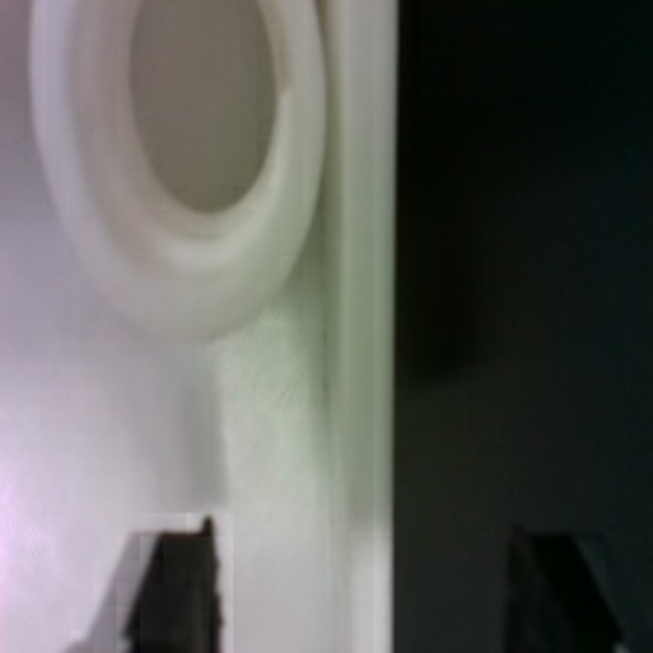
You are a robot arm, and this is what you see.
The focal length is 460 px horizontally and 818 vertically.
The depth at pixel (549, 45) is 10 cm.
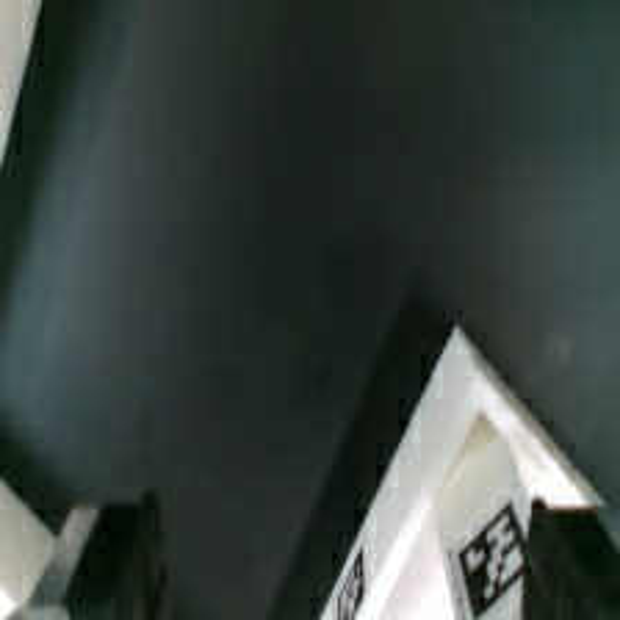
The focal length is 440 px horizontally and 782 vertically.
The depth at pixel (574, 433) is 19 cm.
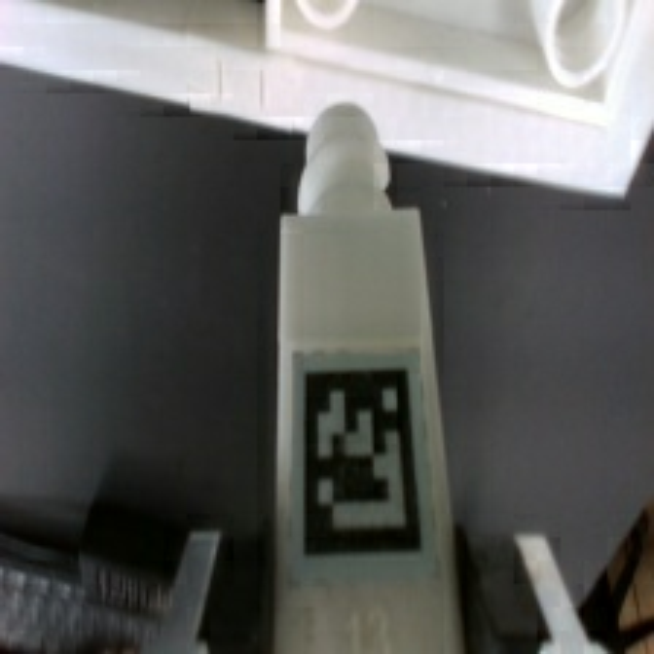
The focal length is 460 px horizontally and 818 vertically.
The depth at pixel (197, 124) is 27 cm.
